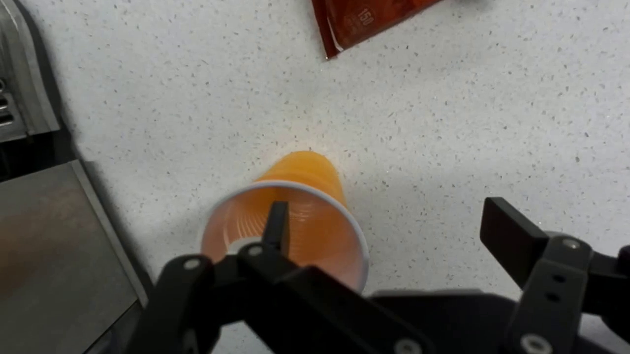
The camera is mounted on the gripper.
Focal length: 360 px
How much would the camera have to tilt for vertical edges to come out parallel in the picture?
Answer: Roughly 72°.
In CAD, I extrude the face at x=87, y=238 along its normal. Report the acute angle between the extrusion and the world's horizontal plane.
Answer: Roughly 0°.
